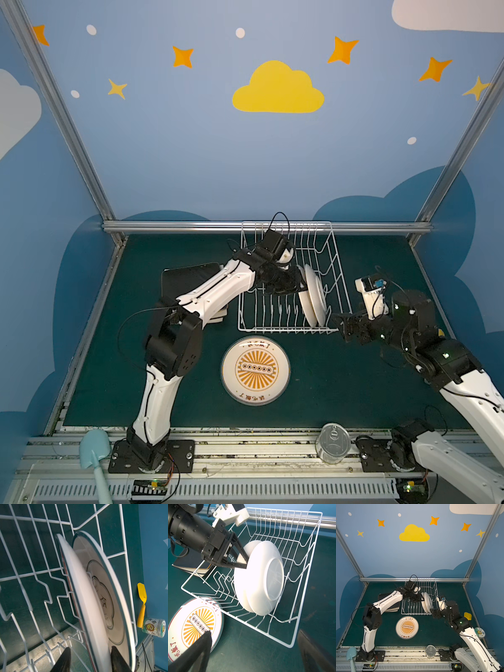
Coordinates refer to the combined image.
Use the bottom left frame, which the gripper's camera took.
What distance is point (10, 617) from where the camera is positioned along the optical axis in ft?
0.552

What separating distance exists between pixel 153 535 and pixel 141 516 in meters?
0.104

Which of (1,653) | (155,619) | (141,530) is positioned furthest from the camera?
(141,530)

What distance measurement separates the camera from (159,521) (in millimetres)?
423

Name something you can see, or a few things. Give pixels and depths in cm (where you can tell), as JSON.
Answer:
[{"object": "emblem plate", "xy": [110, 591]}, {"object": "yellow spatula", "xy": [141, 596], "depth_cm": 42.5}]

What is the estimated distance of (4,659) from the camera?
162 mm

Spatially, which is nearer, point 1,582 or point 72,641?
point 1,582

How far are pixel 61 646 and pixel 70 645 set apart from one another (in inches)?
1.28

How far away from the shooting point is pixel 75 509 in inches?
9.51

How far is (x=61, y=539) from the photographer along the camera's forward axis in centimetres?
9.4

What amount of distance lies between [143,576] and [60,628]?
1.544 feet

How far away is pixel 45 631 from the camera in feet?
0.656

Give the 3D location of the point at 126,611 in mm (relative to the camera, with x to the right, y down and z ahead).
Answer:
(32, 17, 67)

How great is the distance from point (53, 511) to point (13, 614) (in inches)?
7.86

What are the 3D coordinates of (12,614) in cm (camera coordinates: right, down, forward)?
(-12.4, 4.4, 17.0)

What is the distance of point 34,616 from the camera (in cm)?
18.9

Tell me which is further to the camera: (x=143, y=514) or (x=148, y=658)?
(x=148, y=658)
